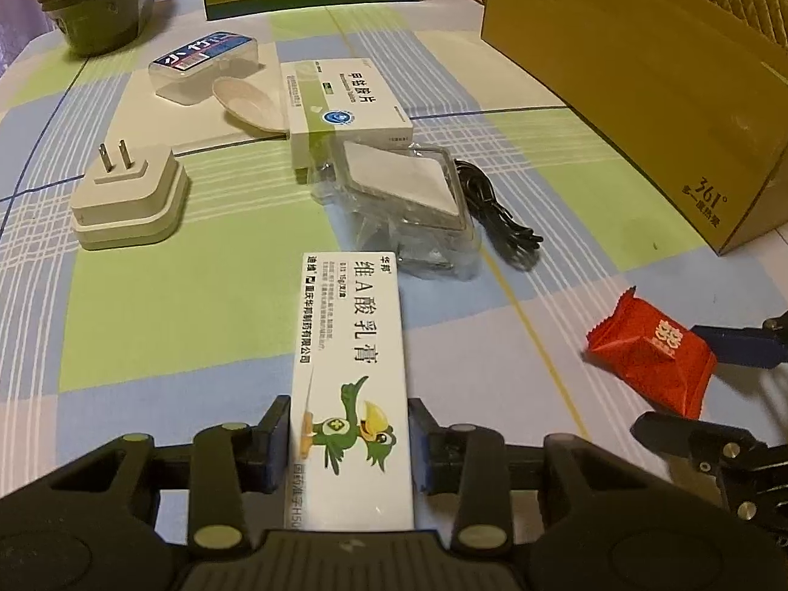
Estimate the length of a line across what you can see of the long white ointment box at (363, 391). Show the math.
Actual size ≈ 3.3 cm
Endpoints: (305, 391), (406, 391)
Apparent size = 406 − 305 = 101 px
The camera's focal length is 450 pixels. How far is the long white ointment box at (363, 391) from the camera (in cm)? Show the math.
Distance = focal length × actual size / apparent size = 450 × 3.3 / 101 = 14.7 cm
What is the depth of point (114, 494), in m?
0.068
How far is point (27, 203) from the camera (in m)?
0.257
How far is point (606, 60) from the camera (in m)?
0.276
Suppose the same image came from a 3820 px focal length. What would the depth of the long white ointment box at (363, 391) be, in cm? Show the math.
Distance = focal length × actual size / apparent size = 3820 × 3.3 / 101 = 124.8 cm
